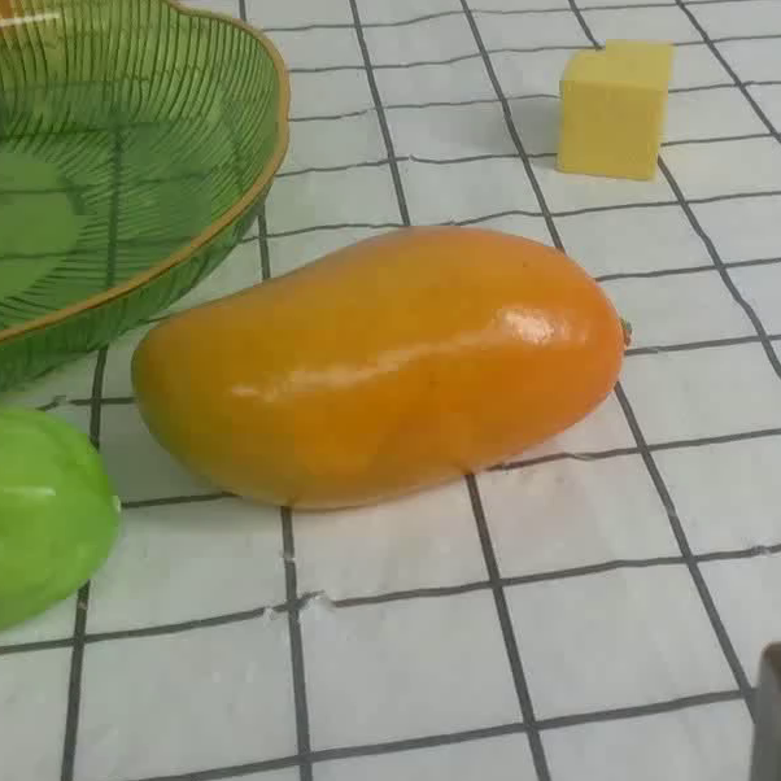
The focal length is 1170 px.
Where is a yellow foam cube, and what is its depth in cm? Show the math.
Location: (615, 81)
Endpoints: (606, 175), (619, 40)
Apparent size = sqrt((619 - 606)^2 + (175 - 40)^2) = 136 px
Real size ≈ 4.6 cm
Depth = focal length * real size / apparent size = 1170 * 4.6 / 136 = 39.6 cm
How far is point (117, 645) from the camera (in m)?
0.266
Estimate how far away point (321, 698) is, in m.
0.254
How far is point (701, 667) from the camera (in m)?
0.261
